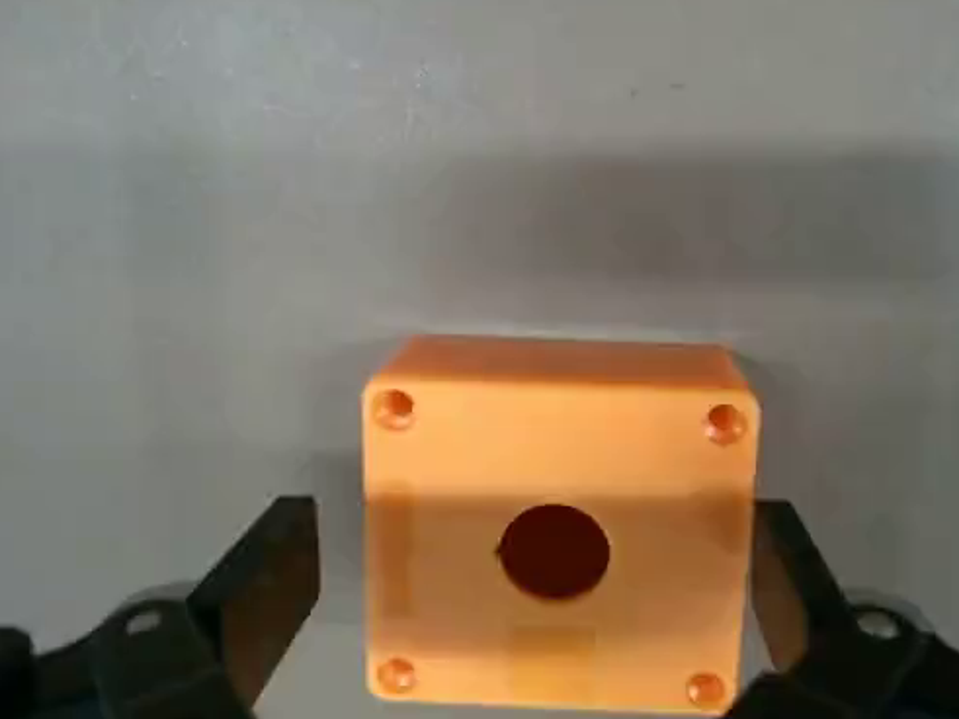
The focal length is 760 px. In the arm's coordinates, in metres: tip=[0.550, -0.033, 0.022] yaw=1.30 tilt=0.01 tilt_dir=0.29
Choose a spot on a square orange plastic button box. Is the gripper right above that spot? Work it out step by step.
Square orange plastic button box: pixel (561, 485)
Going straight down, the gripper lands at: (539, 509)
Offset right in the picture ≈ 0.005 m
Offset up in the picture ≈ 0.009 m
Picture right, in the arm's axes = (cos(yaw), sin(yaw)) = (cos(1.30), sin(1.30)) = (0.267, 0.964)
Picture up, in the arm's axes = (-sin(yaw), cos(yaw)) = (-0.964, 0.267)
Move = offset right × picture right + offset up × picture up = 0.005 × (0.267, 0.964) + 0.009 × (-0.964, 0.267) = (-0.007, 0.007) m
Goal = tip + move = (0.550, -0.033) + (-0.007, 0.007) = (0.543, -0.026) m
Distance to move = √((-0.007)² + 0.007²) = 0.010 m
Lined up (within 0.02 m)? 0.010 < 0.02, so yes
